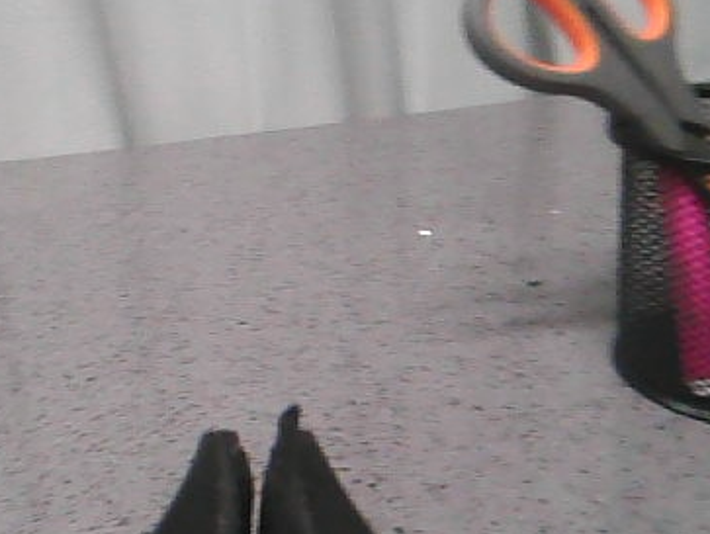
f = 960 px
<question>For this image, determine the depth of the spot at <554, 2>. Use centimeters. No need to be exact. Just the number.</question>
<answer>33</answer>
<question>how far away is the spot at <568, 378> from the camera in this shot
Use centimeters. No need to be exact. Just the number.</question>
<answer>38</answer>
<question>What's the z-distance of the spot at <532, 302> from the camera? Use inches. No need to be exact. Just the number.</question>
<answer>17</answer>
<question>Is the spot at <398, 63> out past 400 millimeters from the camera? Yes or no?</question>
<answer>Yes.</answer>
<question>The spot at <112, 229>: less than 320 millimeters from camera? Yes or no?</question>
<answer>No.</answer>
